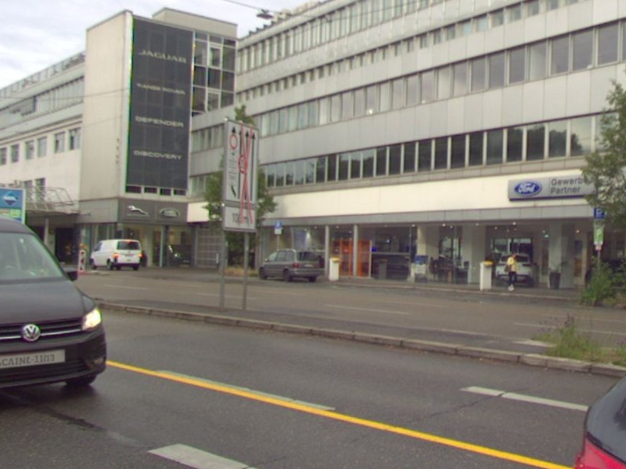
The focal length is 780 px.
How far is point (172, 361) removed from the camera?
32.7 feet

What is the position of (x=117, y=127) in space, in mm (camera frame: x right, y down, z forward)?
(-14626, -7942, 61772)

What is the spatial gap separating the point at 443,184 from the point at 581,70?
8.44 m

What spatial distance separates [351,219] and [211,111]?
26.8 metres

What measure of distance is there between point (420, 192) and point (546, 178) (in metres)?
8.37

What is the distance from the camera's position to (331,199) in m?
45.9

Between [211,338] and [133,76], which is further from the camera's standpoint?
[133,76]

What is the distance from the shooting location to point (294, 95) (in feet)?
165

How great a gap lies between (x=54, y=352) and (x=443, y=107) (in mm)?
32078

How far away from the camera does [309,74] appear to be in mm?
56575

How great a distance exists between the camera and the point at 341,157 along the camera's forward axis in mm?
46028

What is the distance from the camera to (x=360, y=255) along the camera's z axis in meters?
44.6

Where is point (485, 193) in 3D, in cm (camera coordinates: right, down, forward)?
(790, -181, 3475)

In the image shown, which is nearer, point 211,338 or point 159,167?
point 211,338

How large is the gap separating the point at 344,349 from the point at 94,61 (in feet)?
196

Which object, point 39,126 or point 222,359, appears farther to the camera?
point 39,126

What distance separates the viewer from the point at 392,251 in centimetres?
6111

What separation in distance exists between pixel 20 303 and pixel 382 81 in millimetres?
36320

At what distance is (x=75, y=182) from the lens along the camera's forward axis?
228 feet

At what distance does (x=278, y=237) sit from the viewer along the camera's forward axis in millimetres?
48017

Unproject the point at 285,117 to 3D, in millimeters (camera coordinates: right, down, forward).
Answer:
(-1690, -7437, 51398)

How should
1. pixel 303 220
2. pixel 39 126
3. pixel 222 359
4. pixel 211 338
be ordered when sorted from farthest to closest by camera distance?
pixel 39 126, pixel 303 220, pixel 211 338, pixel 222 359

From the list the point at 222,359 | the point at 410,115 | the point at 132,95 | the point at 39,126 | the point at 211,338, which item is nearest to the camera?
the point at 222,359
